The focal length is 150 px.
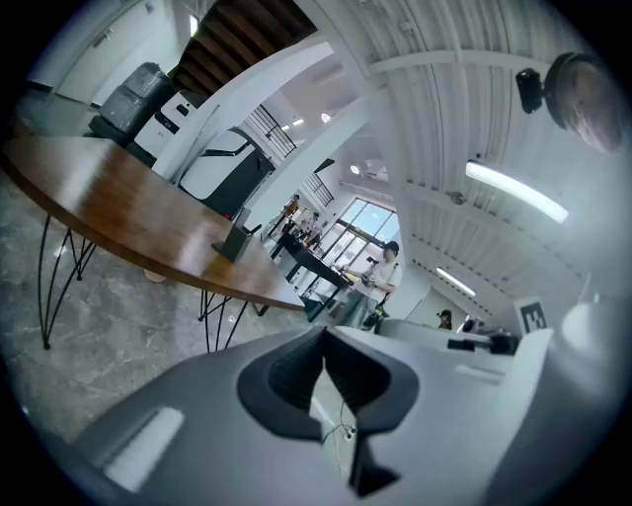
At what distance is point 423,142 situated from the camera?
1.383m

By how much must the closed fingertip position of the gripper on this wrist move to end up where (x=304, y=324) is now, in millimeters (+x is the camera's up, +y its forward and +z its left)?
(-879, 1715, 176)

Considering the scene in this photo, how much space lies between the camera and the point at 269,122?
3687 millimetres

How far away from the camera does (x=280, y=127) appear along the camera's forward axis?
3.926 m

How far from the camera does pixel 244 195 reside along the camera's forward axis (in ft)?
4.484

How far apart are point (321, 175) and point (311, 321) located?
5327mm

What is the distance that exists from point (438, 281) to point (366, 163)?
4251 mm

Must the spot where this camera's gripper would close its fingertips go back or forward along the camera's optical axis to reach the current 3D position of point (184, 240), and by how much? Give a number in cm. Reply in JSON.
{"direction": "forward", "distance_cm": 20.9}

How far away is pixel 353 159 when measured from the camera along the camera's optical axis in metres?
4.776

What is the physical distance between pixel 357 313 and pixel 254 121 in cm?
558.0

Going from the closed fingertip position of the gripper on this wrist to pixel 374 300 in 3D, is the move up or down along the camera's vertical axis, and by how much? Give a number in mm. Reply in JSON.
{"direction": "down", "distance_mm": 466}

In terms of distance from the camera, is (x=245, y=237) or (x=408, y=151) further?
(x=408, y=151)

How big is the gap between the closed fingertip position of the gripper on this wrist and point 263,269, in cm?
52.5

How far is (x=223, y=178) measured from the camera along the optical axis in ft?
3.929

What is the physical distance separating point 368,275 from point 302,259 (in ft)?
2.467

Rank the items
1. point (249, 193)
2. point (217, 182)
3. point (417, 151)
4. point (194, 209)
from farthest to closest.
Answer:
point (417, 151) → point (249, 193) → point (217, 182) → point (194, 209)

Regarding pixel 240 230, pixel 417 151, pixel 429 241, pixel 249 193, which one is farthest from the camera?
pixel 429 241

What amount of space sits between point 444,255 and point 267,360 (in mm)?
3881

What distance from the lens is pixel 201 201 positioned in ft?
3.859

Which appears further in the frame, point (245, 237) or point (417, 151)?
point (417, 151)

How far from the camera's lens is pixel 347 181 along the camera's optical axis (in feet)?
18.105

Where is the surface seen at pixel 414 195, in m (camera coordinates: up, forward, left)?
(0.950, 2.104, -1.583)

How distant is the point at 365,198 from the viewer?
516.6 centimetres

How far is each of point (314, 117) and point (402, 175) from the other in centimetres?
387.1

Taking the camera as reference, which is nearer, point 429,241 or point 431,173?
point 431,173

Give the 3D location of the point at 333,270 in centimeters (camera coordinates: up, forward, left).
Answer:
(-19.4, 166.1, -17.7)

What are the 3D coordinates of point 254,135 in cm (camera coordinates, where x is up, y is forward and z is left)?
(358.4, 366.0, 193.1)
